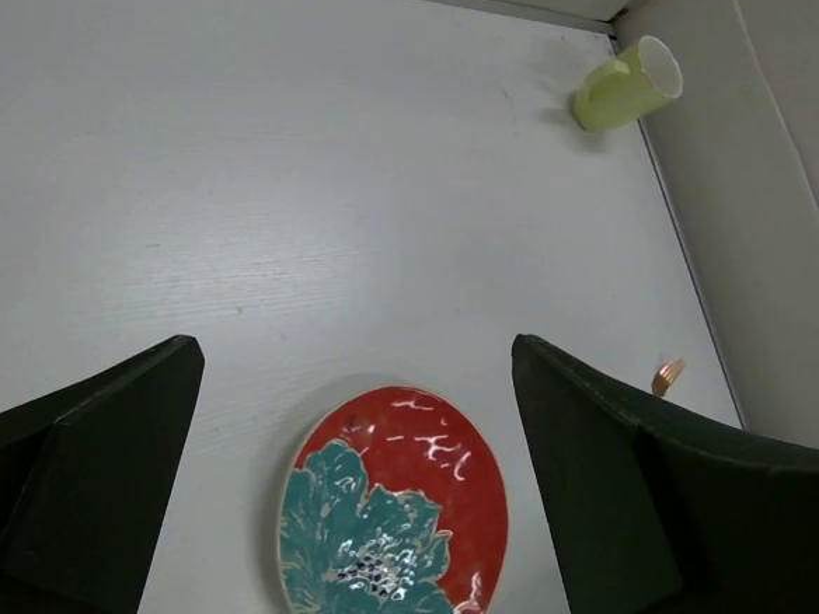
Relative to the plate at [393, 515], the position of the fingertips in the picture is higher.
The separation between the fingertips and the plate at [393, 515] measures 345 mm.
